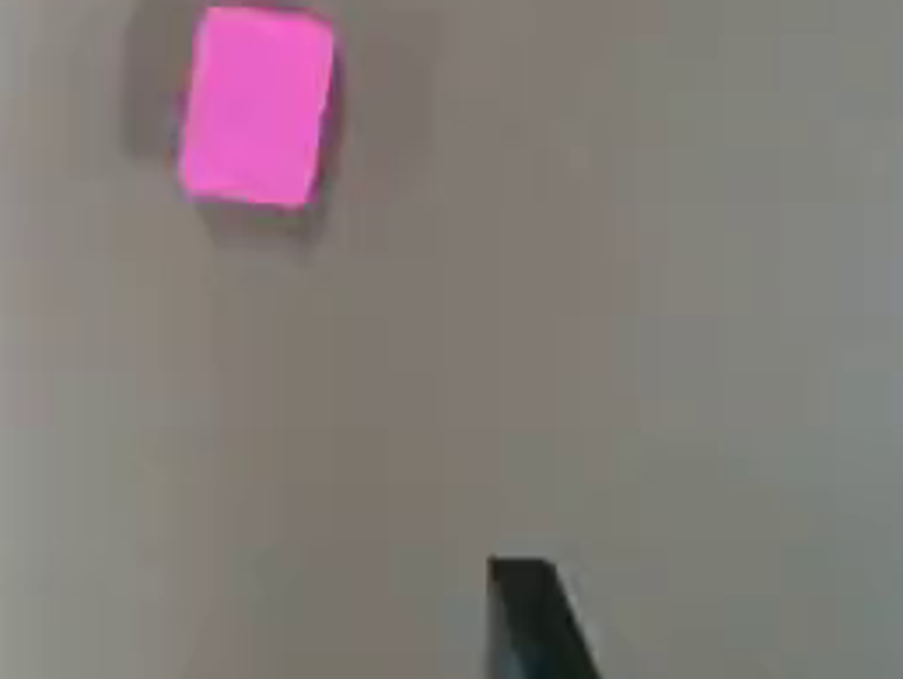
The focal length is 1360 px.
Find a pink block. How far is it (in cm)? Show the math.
Position in the image: (264, 68)
Edges: (245, 200), (270, 13)
Apparent size = √((270 - 245)² + (200 - 13)²) = 189 px
Physical size ≈ 3.3 cm
Depth = focal length · physical size / apparent size = 1360 · 3.3 / 189 = 23.7 cm
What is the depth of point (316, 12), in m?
0.24
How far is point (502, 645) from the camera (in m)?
0.13
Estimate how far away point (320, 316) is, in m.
0.25
